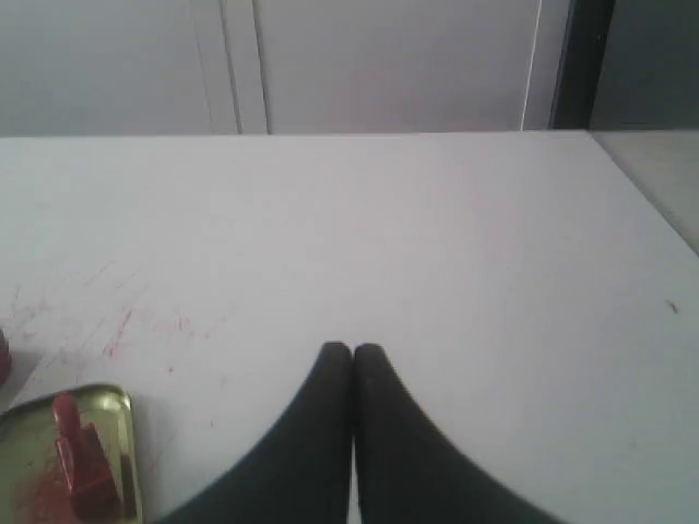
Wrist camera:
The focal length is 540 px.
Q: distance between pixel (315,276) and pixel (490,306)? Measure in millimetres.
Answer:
146 mm
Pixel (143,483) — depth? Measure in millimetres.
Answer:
306 mm
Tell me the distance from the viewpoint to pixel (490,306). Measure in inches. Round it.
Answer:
17 in
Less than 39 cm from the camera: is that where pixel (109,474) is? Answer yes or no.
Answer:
Yes
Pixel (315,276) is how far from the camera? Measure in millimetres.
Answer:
458 mm
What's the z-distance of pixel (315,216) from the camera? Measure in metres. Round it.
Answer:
0.54 m
